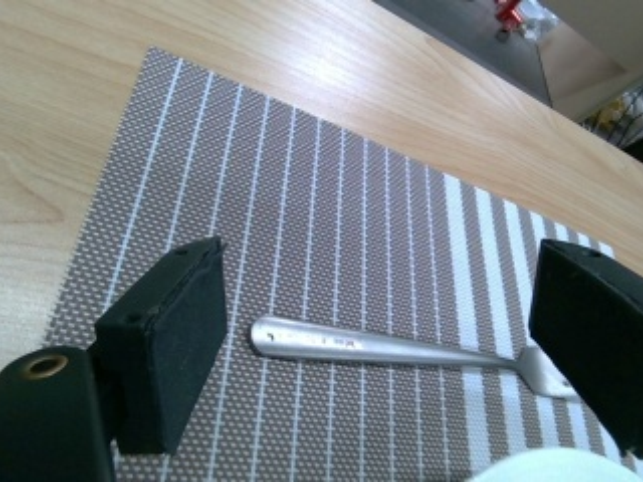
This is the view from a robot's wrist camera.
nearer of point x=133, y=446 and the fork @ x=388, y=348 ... point x=133, y=446
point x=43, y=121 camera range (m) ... 0.146
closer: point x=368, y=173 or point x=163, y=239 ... point x=163, y=239
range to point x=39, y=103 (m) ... 0.147
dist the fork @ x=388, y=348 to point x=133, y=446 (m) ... 0.109
